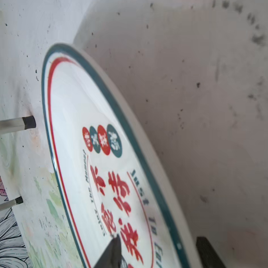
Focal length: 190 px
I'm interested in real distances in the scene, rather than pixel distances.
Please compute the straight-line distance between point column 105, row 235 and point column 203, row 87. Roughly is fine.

Looks like 14 centimetres.

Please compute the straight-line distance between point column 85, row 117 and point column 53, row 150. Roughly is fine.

Looks like 9 centimetres.

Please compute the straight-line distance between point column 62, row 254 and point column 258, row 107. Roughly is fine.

Looks like 39 centimetres.

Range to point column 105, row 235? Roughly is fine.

That's 17 centimetres.

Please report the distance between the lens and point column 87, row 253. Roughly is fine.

20 centimetres.

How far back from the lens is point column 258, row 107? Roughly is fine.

Maybe 7 centimetres.

